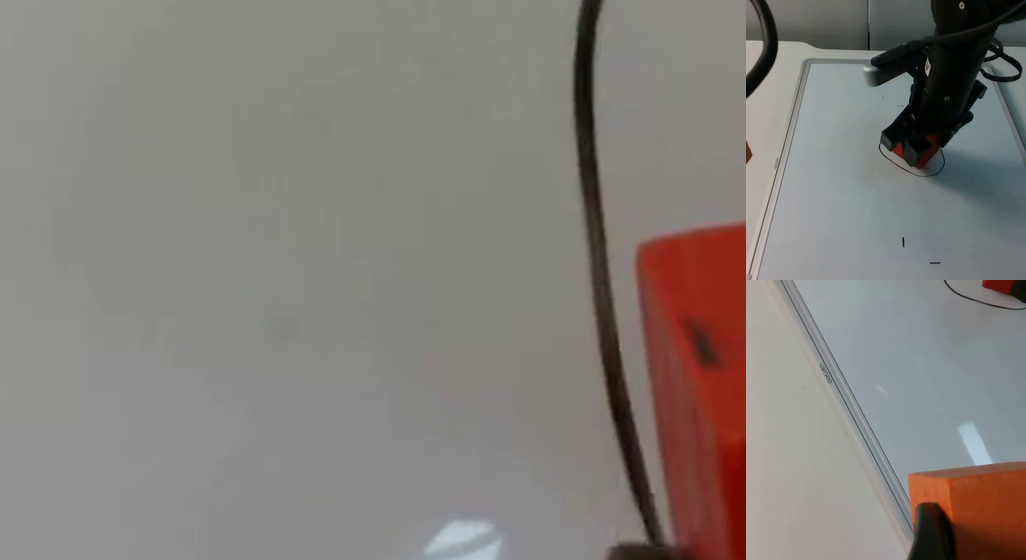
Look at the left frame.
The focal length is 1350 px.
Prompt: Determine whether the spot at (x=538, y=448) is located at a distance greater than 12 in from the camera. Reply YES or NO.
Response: NO

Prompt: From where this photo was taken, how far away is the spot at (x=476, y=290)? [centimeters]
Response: 14.7 cm

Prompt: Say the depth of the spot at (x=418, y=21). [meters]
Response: 0.143 m

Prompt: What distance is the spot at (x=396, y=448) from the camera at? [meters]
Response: 0.150 m

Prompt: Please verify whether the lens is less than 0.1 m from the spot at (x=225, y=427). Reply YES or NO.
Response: NO

